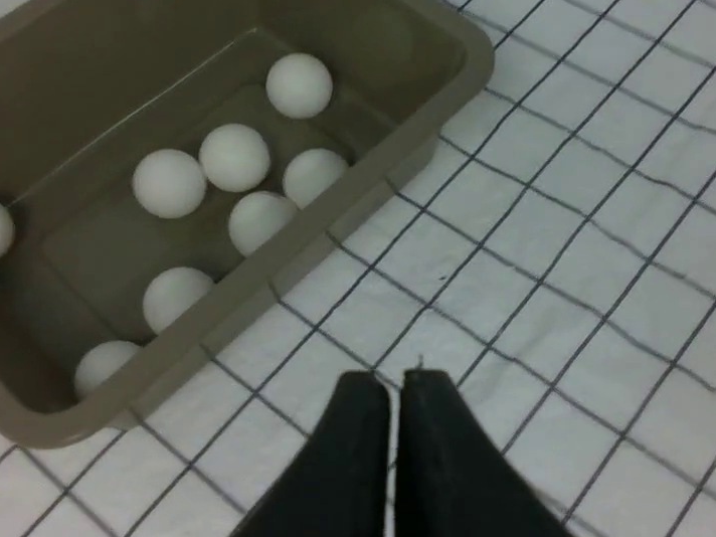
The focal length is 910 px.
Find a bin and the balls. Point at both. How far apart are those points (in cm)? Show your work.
Bin: at (56, 40), depth ≈ 50.2 cm
Balls: at (168, 181), depth ≈ 50.5 cm
Gap across the image ≈ 9.8 cm
Depth gap = 50.5 - 50.2 = 0.3 cm
Total distance = √(gap across the image² + depth gap²) = √(9.8² + 0.3²) = 9.8 cm
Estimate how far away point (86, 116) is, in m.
0.54
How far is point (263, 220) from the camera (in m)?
0.48
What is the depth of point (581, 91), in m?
0.54
